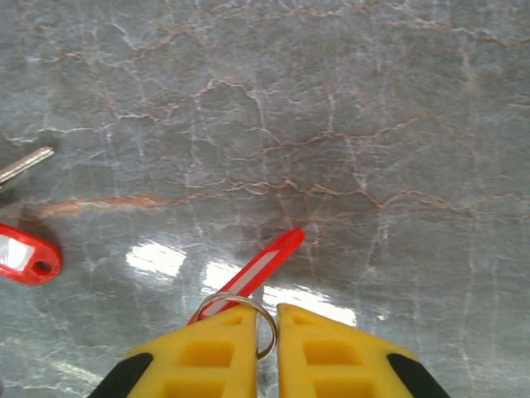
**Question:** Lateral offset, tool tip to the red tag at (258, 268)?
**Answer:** I need to move sideways to line up with the red tag at (258, 268), and the move is 0.4 cm to the left.

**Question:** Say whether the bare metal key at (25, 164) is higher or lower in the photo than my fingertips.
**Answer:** In the photo, the bare metal key at (25, 164) appears higher than the fingertips.

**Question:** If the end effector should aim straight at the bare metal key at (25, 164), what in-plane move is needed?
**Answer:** Pointing the fingers straight at the bare metal key at (25, 164) calls for a shift of 9.7 cm to the left and 2.8 cm up.

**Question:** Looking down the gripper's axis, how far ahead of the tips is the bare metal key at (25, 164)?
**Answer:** For the fingertips to be even with the bare metal key at (25, 164), the arm must advance 5.2 cm.

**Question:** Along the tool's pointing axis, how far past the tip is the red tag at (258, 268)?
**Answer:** Looking down the gripper's axis, the fingertips are behind the red tag at (258, 268) by 1.9 cm.

